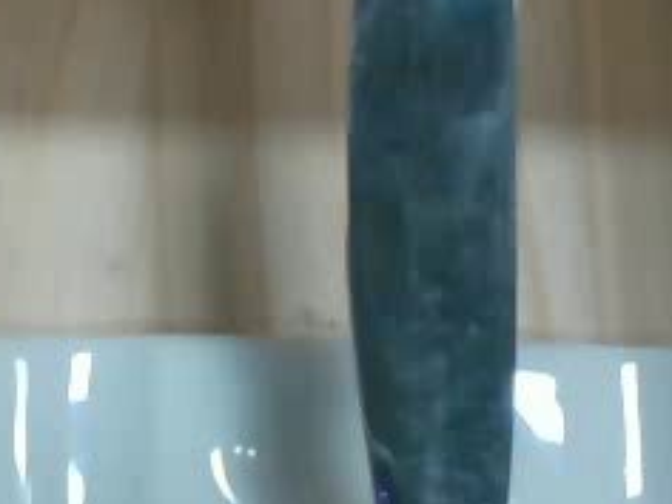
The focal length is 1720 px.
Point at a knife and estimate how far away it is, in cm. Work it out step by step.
Position in the image: (434, 101)
Endpoints: (358, 359), (515, 360)
Size in pixels = sqrt((515 - 358)^2 + (360 - 359)^2) = 157 px
Actual size ≈ 1.6 cm
Depth = focal length * actual size / size in pixels = 1720 * 1.6 / 157 = 17.5 cm
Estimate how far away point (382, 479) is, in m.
0.179
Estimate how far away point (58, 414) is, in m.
0.229
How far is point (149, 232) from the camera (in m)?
0.250
